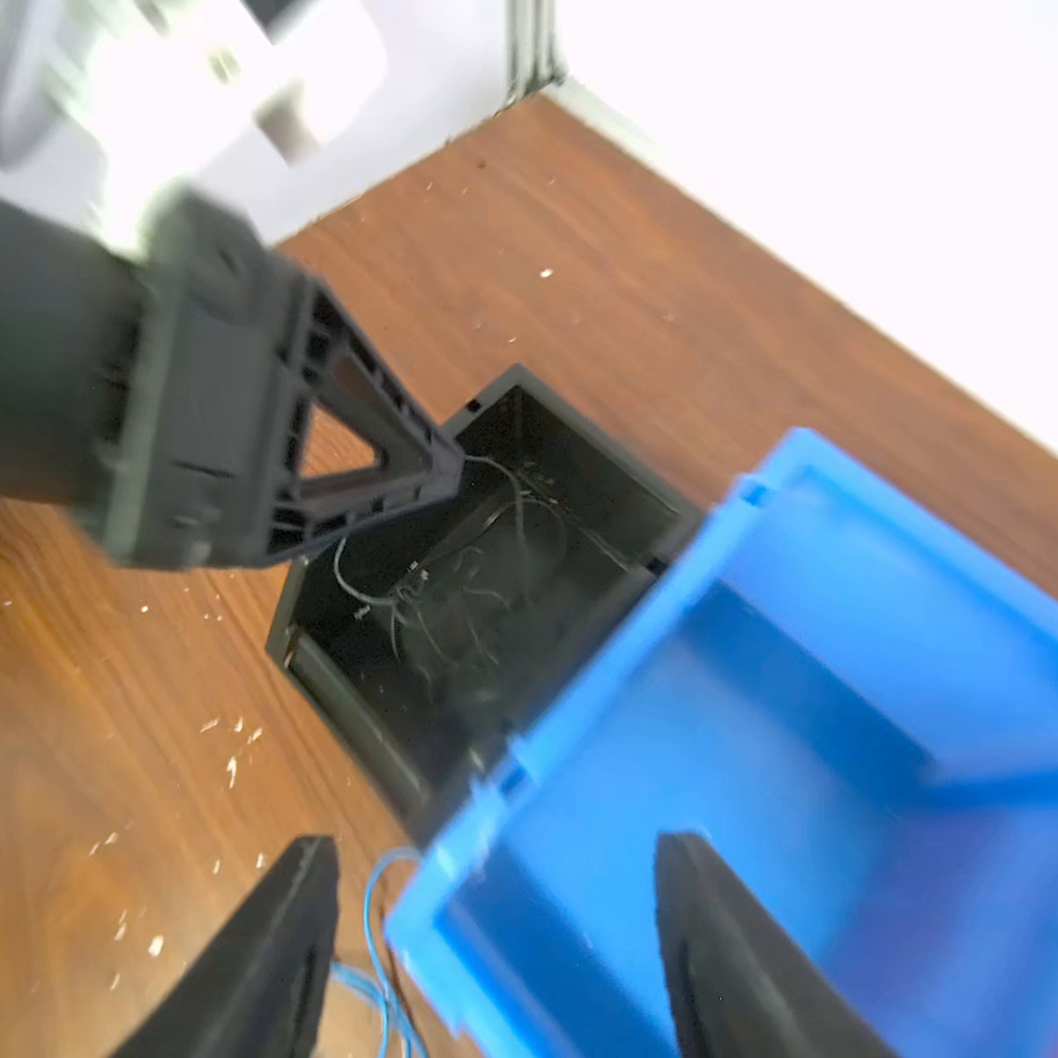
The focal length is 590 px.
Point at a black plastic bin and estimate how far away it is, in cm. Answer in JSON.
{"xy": [435, 648], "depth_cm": 32.8}
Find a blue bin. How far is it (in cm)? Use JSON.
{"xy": [934, 765], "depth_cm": 27.4}
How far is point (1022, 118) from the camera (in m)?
0.313
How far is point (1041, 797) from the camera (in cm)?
21.0
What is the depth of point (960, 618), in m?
0.229
